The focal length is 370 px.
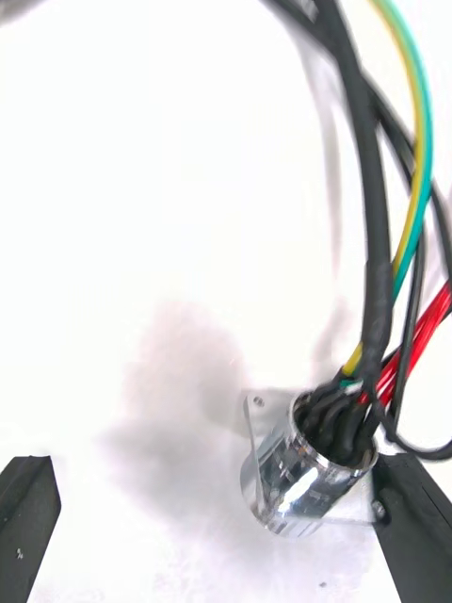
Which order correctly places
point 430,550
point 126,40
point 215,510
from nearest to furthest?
point 430,550
point 126,40
point 215,510

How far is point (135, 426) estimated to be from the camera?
121mm

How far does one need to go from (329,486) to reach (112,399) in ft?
0.231

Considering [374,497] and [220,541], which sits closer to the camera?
[374,497]

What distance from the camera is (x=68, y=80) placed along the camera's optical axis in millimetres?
101

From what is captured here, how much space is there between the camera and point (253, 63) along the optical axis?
0.330ft

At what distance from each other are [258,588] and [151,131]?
160mm

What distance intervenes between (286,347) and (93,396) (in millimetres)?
64

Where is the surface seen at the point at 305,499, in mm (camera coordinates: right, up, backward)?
(20, -47, -87)

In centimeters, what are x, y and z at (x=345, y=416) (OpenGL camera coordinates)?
(2.9, -2.8, -8.9)

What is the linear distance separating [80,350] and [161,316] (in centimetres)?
2.8

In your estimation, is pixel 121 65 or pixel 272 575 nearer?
pixel 121 65

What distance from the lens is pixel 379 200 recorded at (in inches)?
3.55

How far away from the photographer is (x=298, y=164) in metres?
0.106

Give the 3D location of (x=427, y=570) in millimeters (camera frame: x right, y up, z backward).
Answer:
(41, -54, -72)

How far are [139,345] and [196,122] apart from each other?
0.223ft

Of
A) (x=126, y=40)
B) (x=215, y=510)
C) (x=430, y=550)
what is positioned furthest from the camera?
(x=215, y=510)

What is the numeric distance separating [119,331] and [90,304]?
0.012 metres

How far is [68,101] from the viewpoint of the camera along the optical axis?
10.2 cm

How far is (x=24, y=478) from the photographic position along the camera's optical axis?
0.279 feet

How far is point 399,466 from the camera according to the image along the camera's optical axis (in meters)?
0.085

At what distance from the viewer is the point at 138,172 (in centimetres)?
10.6

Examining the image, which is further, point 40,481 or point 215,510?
point 215,510
